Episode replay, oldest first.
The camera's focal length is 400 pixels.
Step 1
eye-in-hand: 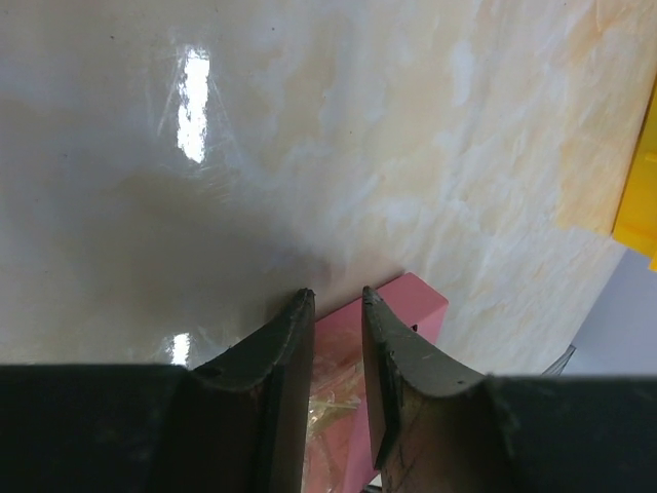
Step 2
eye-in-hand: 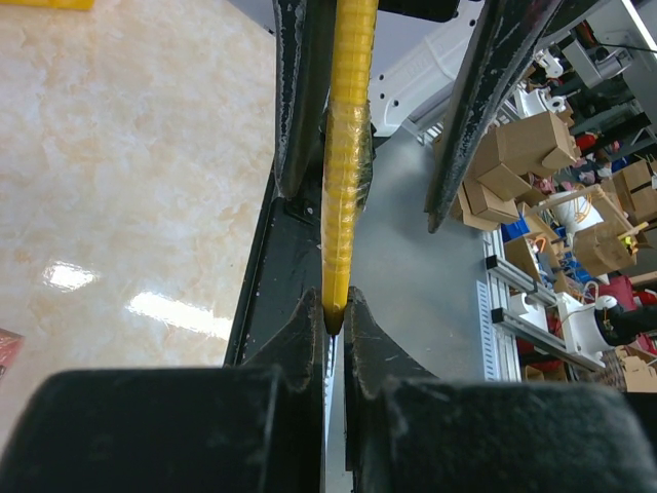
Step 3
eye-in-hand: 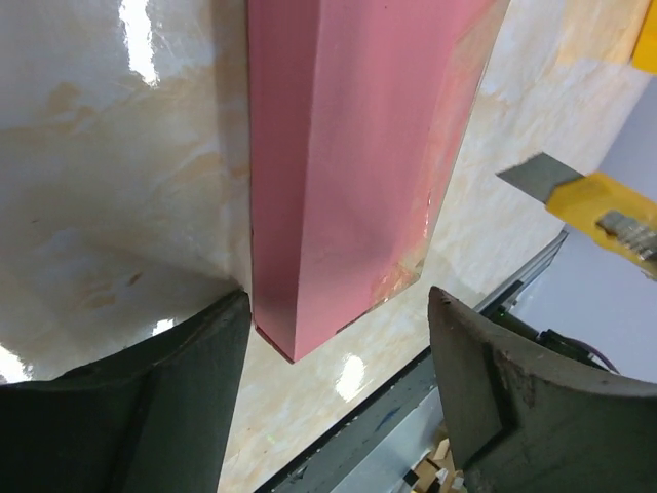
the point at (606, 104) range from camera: 42.6 centimeters
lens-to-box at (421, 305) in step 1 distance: 17.3 centimeters
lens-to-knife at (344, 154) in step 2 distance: 10.1 centimeters
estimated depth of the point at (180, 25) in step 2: 57.3 centimeters
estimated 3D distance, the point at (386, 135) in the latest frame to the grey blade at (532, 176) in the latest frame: 7.2 centimeters
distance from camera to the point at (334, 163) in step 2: 10.2 centimeters
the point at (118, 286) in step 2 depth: 39.4 centimeters
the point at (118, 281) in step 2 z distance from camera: 39.6 centimeters
